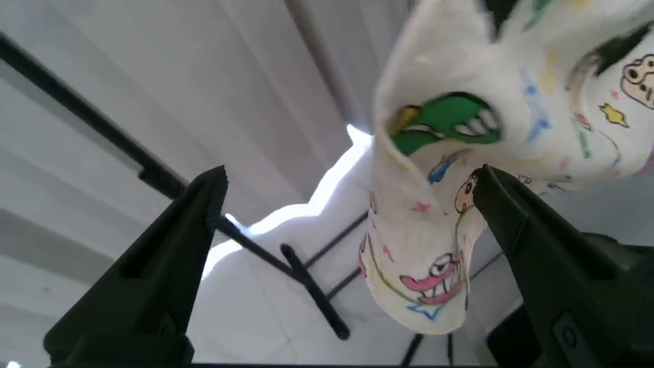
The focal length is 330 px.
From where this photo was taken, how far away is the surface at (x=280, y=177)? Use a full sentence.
The picture puts the surface at (x=280, y=177) at a depth of 114 centimeters.
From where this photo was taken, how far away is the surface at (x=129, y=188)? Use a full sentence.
The picture puts the surface at (x=129, y=188) at a depth of 93 centimeters.
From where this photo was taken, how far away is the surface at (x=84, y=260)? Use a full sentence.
The picture puts the surface at (x=84, y=260) at a depth of 98 centimeters.
